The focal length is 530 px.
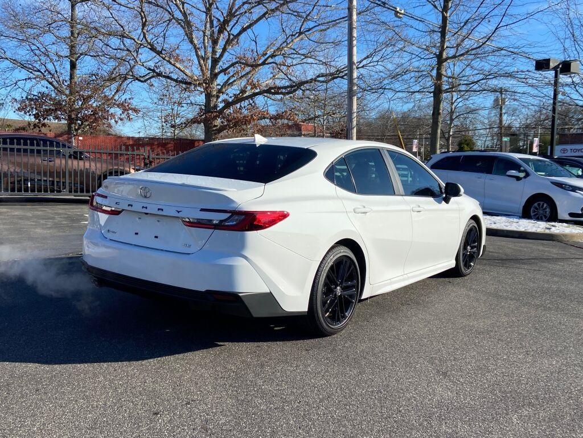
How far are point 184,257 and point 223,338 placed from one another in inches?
35.6

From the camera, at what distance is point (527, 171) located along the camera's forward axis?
11664 mm

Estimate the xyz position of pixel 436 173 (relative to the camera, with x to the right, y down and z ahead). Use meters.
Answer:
(3.63, -1.14, 13.20)

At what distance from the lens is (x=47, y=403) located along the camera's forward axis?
294cm

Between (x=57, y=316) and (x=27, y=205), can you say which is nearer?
(x=57, y=316)

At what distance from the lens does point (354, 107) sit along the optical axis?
13.4 meters

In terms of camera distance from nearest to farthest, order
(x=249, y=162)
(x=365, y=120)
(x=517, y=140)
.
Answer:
(x=249, y=162), (x=365, y=120), (x=517, y=140)

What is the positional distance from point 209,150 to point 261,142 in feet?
1.61

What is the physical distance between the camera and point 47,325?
4164 millimetres

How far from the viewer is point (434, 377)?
3.47 meters

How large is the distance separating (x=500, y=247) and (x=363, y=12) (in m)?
8.88

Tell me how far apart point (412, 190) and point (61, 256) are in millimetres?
4438

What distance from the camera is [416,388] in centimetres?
329

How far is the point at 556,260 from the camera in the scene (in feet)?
25.3

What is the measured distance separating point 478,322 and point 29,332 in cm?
370

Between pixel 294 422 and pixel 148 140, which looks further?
pixel 148 140

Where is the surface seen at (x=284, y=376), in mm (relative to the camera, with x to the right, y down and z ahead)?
(-42, 1017, 3416)

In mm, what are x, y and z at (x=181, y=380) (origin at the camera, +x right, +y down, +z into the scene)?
(-686, 1006, 3295)

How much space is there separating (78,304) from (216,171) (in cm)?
183

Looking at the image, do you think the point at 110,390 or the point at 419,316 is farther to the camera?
the point at 419,316

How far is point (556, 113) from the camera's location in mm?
15398

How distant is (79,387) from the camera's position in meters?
3.15

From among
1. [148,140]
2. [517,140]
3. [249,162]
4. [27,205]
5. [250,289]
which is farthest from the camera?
[517,140]
